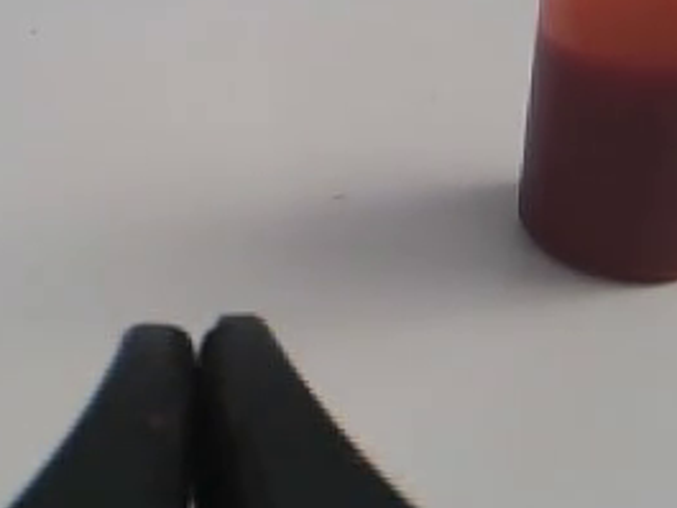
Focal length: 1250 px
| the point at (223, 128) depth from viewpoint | 52 cm |
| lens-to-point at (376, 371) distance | 41 cm |
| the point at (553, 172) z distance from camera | 44 cm |
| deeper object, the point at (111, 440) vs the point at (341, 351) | the point at (341, 351) |
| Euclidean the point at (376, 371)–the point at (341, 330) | 2 cm |
